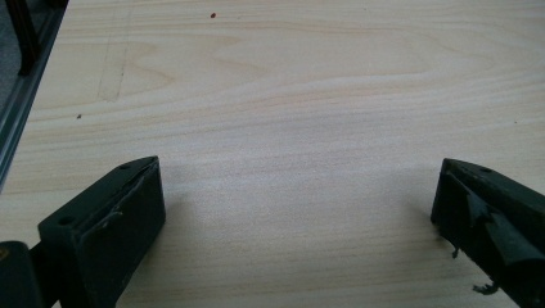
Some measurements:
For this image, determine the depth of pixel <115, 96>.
About 11.9 centimetres
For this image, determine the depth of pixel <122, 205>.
About 6.6 centimetres
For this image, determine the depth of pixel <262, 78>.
About 12.3 centimetres
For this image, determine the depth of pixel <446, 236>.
About 8.5 centimetres
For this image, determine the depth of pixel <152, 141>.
About 11.0 centimetres
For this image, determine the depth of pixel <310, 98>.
About 11.9 centimetres
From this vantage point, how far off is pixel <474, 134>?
About 11.1 centimetres
